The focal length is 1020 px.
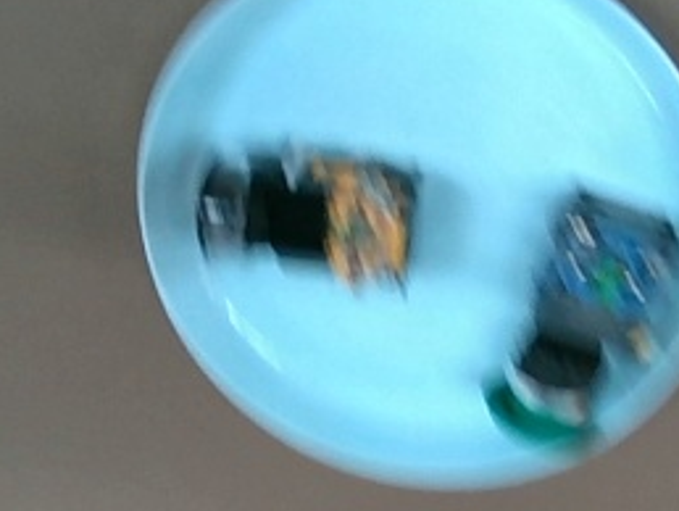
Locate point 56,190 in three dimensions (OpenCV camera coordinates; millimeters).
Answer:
(-99, -22, 362)

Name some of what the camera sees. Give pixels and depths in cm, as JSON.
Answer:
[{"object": "orange switch", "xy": [343, 214], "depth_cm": 31.1}, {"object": "plate", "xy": [409, 38], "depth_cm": 31.2}]

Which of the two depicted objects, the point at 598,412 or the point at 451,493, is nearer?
the point at 598,412

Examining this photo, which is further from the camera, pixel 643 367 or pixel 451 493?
pixel 451 493

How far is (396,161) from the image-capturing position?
1.077 feet

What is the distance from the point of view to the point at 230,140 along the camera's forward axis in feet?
1.109

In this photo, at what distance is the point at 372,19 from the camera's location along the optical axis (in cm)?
31.2

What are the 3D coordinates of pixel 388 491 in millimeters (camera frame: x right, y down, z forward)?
(19, 90, 383)

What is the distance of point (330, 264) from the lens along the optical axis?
0.319 m

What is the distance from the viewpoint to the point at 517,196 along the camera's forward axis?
32.4 centimetres

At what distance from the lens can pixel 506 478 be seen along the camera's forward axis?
36.9cm

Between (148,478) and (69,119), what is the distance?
0.147 meters

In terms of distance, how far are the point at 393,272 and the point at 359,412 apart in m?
0.068

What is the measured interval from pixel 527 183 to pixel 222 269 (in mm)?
109

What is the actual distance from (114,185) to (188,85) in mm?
53

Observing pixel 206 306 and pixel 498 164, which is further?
pixel 206 306

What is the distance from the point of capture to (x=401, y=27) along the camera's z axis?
12.24 inches

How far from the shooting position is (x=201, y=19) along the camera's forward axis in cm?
31.2
